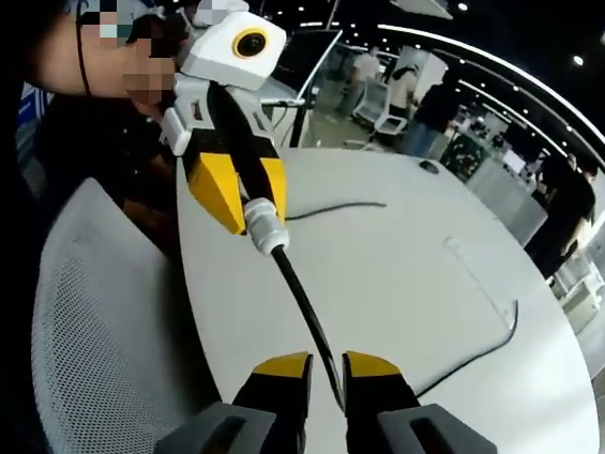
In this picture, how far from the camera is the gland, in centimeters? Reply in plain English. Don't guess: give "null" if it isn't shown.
The distance between the lens and the gland is 11.5 centimeters.
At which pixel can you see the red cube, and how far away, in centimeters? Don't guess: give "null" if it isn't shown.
null
